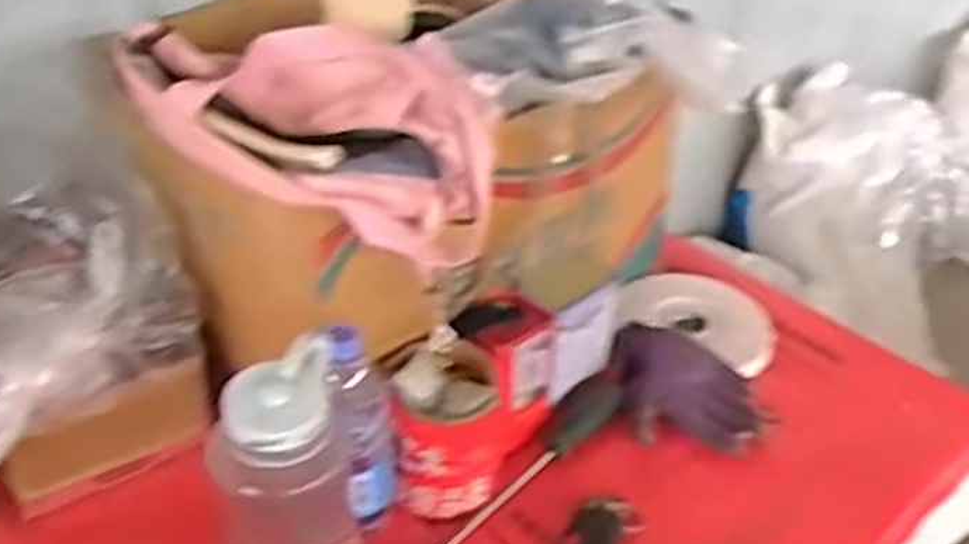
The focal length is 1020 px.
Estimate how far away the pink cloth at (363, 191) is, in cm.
83.3
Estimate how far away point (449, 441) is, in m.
0.833
